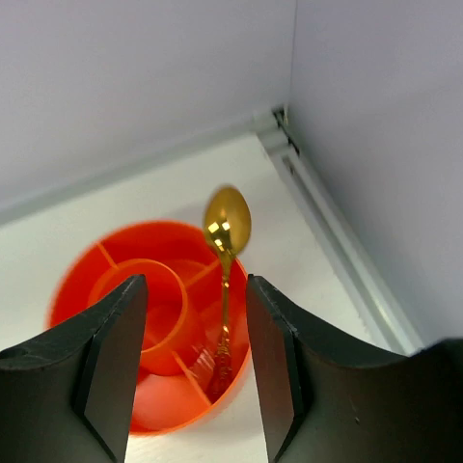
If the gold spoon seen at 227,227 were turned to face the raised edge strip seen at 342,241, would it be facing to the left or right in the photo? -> Right
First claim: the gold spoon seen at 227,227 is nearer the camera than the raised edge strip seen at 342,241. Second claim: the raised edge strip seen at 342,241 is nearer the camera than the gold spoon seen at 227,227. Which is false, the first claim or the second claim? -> The second claim
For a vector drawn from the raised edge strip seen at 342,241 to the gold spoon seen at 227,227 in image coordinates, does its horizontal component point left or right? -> Left
